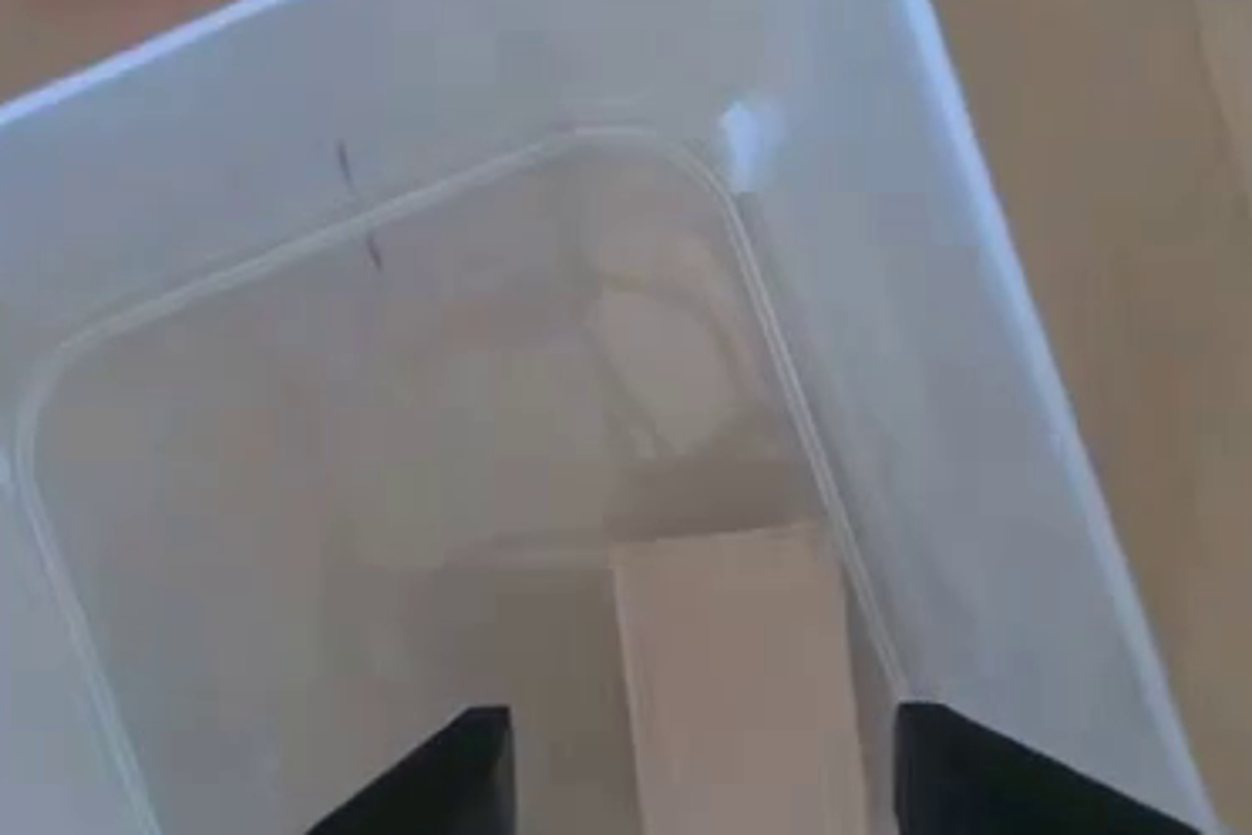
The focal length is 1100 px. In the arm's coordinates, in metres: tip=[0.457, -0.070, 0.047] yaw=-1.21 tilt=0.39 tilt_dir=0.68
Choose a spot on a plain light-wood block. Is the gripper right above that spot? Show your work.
Plain light-wood block: pixel (745, 769)
Spot straight below the gripper: (714, 715)
Error right in the image ≈ 0.005 m
Error up in the image ≈ -0.007 m
Image right, in the arm's axes = (cos(yaw), sin(yaw)) = (cos(-1.21), sin(-1.21)) = (0.353, -0.936)
Image up, in the arm's axes = (-sin(yaw), cos(yaw)) = (0.936, 0.353)
Move = error right × image right + error up × image up = 0.005 × (0.353, -0.936) + (-0.007) × (0.936, 0.353) = (-0.005, -0.007) m
New position = tip + move = (0.457, -0.070) + (-0.005, -0.007) = (0.452, -0.077) m
Distance to move = √((-0.005)² + (-0.007)²) = 0.009 m
Lined up (within 0.02 m)? 0.009 < 0.02, so yes
